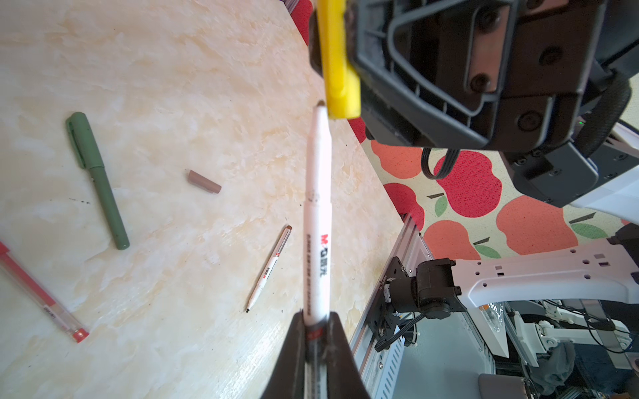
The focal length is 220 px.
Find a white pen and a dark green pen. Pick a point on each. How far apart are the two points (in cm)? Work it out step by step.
White pen: at (269, 266), depth ≈ 31.7 cm
Dark green pen: at (83, 140), depth ≈ 22.0 cm
Gap across the image ≈ 22.0 cm
Depth gap = 31.7 - 22.0 = 9.7 cm
Straight-line distance = √(gap across the image² + depth gap²) = √(22.0² + 9.7²) = 24.0 cm
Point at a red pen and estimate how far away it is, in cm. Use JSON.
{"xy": [56, 312], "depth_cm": 17.7}
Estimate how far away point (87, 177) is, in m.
0.221
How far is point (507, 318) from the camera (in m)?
1.017
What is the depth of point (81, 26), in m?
0.264
